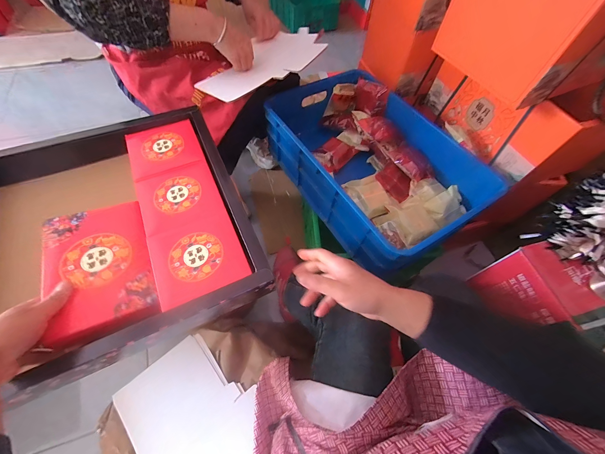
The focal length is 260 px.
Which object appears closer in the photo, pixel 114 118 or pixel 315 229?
pixel 315 229

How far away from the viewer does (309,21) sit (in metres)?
1.639

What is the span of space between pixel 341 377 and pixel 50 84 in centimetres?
211.8

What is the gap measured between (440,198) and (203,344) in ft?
2.217

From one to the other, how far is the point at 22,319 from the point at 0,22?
2.432 meters

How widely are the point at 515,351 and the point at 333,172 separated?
55.5cm

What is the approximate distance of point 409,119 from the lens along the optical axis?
692 millimetres

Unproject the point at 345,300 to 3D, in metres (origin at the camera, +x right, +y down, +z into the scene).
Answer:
(0.052, 0.088, 0.305)

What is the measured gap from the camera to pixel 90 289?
1.122 ft

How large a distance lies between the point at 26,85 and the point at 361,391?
2.240 m

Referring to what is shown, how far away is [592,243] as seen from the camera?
1.296 ft

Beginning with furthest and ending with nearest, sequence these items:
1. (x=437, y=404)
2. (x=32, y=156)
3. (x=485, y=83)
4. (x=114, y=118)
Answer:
(x=114, y=118) → (x=32, y=156) → (x=485, y=83) → (x=437, y=404)

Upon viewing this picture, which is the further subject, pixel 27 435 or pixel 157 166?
pixel 27 435

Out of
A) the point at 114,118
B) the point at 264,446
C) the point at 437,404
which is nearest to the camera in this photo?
the point at 437,404

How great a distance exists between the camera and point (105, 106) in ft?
4.376

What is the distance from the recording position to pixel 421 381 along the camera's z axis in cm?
38.5

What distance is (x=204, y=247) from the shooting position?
39.0cm

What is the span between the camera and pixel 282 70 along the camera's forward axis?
2.104 ft

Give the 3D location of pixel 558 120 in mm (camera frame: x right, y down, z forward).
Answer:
(496, -206, 495)

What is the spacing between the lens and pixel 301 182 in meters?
0.689

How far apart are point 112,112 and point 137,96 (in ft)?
2.542

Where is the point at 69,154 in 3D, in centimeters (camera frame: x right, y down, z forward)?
(-63.7, -19.7, 69.8)
